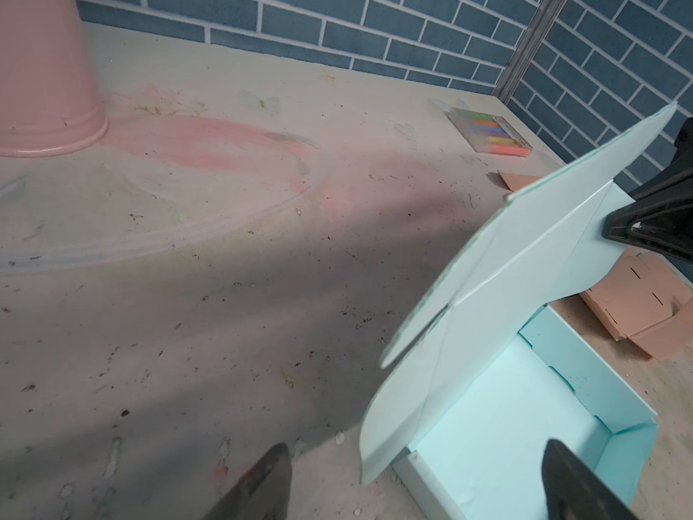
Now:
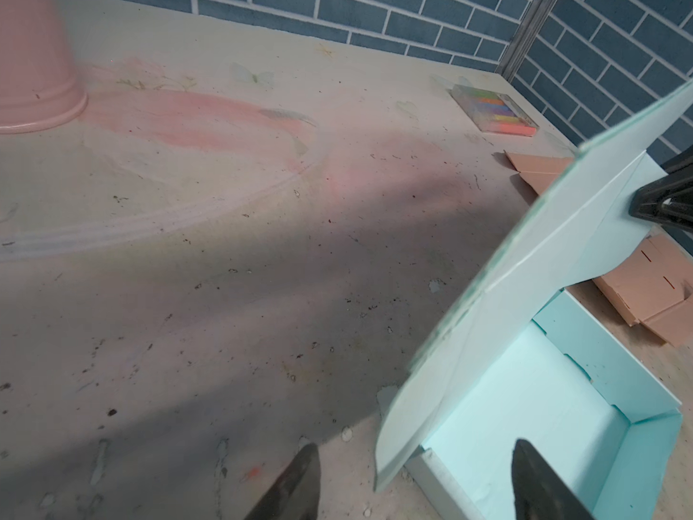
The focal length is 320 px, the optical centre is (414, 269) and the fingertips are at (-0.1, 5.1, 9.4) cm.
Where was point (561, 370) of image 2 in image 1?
[546, 382]
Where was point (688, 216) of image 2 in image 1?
[656, 238]
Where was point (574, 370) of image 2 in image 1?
[559, 382]
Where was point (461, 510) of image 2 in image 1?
[445, 512]
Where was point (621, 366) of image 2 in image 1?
[601, 379]
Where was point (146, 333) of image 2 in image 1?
[157, 341]
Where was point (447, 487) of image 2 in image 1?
[431, 488]
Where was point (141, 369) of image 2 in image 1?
[152, 373]
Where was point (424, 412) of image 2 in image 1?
[402, 413]
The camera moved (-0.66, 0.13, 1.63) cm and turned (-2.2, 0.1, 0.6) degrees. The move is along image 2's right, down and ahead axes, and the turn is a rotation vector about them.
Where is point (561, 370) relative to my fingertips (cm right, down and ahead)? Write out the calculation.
Same point in image 1: (546, 382)
Lens distortion: small
With the camera's turn undone = (546, 382) rotated by (2.2, -0.1, -0.6) degrees = (545, 367)
Shift in x = 545 − 561 = -16 px
Pixels from centre = 545 − 414 = 131 px
Depth = (focal length × move right − pixels from centre × move ahead) / shift = (320 × (-0.66) − 131 × 1.63) / (-16) = (-211.2 − 213.53) / (-16) = -424.73 / (-16) = 26.5 cm
Right of the camera ≈ 12.3 cm
Down from the camera ≈ 7.8 cm
Offset = (right, down, depth) − fingertips = (12.3, 7.8, 26.5) − (-0.1, 5.1, 9.4) = (12.4, 2.7, 17.1) cm
Between the fingers? no
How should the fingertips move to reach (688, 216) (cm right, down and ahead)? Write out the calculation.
Same point in image 1: (656, 238)
Lens distortion: small
With the camera's turn undone = (656, 238) rotated by (2.2, -0.1, -0.6) degrees = (656, 223)
Shift in x = 656 − 688 = -32 px
Pixels from centre = 656 − 414 = 242 px
Depth = (focal length × move right − pixels from centre × move ahead) / shift = (320 × (-0.66) − 242 × 1.63) / (-32) = (-211.2 − 394.46) / (-32) = -605.66 / (-32) = 18.9 cm
Right of the camera = (x − centre x) × depth / focal length = (688 − 414) × 18.9 / 320 = 16.2 cm
Down from the camera = (y − centre y) × depth / focal length = (216 − 269) × 18.9 / 320 = -3.1 cm
Offset = (right, down, depth) − fingertips = (16.2, -3.1, 18.9) − (-0.1, 5.1, 9.4) = (16.3, -8.2, 9.5) cm
Between the fingers? no
